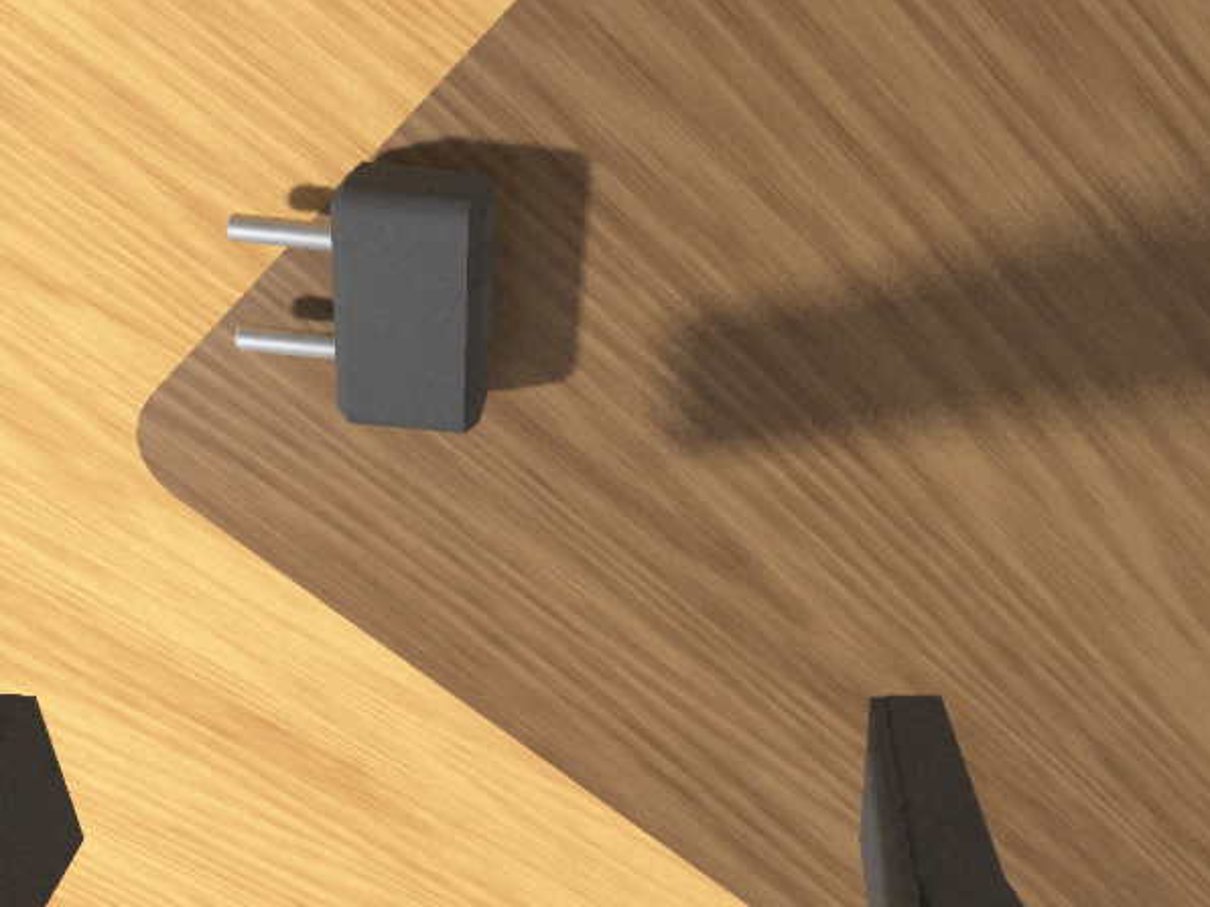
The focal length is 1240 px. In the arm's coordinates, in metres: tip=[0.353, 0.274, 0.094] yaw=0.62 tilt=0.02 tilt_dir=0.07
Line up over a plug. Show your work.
Plug: at (396, 295)
Where the gripper would land: (533, 444)
Gap right in the image ≈ -0.016 m
Gap up in the image ≈ 0.036 m
Image right, in the arm's axes = (cos(yaw), sin(yaw)) = (cos(0.62), sin(0.62)) = (0.814, 0.581)
Image up, in the arm's axes = (-sin(yaw), cos(yaw)) = (-0.581, 0.814)
Move = gap right × image right + gap up × image up = -0.016 × (0.814, 0.581) + 0.036 × (-0.581, 0.814) = (-0.034, 0.020) m
Goal = tip + move = (0.353, 0.274) + (-0.034, 0.020) = (0.319, 0.294) m
Distance to move = √((-0.034)² + 0.020²) = 0.039 m
Lined up already (within 0.02 m)? 0.039 ≥ 0.02, so no
